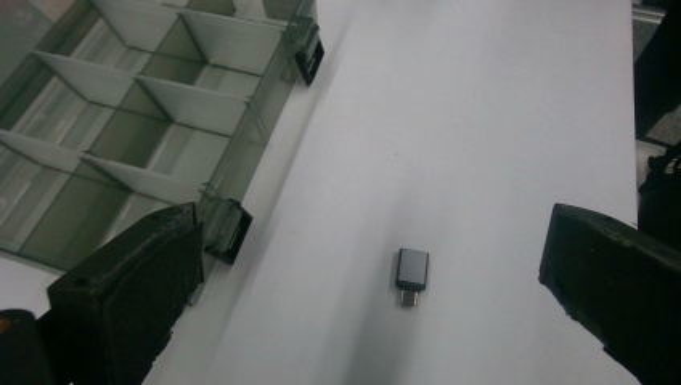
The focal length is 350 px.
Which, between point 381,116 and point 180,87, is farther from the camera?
point 381,116

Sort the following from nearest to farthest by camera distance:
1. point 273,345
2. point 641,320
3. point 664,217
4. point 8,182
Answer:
point 641,320, point 273,345, point 8,182, point 664,217

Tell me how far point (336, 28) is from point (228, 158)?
0.139 m

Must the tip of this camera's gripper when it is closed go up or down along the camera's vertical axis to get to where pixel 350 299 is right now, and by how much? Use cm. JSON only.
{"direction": "down", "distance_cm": 4.5}

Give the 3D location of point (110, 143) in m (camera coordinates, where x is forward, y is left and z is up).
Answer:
(0.171, 0.114, 0.024)

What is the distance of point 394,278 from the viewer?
176 millimetres

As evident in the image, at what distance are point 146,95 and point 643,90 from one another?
48.3 centimetres

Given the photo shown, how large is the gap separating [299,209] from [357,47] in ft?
0.400

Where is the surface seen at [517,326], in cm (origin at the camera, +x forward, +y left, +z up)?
(16.5, -8.5, -6.4)

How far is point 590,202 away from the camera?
0.188m

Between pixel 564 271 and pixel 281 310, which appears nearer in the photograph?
pixel 564 271

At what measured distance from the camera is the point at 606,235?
72mm

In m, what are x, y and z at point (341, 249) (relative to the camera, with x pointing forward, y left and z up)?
(0.183, 0.000, -0.030)

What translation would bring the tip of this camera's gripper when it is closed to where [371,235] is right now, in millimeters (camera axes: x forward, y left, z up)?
(72, -7, -15)

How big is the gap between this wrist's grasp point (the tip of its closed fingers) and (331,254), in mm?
74

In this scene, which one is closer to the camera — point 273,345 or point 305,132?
point 273,345

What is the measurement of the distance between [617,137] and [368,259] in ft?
0.539

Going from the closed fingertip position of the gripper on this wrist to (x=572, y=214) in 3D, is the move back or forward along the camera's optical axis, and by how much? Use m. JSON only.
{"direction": "back", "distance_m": 0.034}

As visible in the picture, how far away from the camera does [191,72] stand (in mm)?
219

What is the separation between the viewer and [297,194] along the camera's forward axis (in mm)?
196

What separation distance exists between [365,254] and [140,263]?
13.0cm

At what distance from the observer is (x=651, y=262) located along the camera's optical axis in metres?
0.063

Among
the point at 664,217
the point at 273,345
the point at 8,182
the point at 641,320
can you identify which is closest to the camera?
the point at 641,320

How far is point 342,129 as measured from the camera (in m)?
0.211

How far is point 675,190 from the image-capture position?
0.754 ft

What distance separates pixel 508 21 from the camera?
241 millimetres

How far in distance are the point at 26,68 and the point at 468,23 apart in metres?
0.269
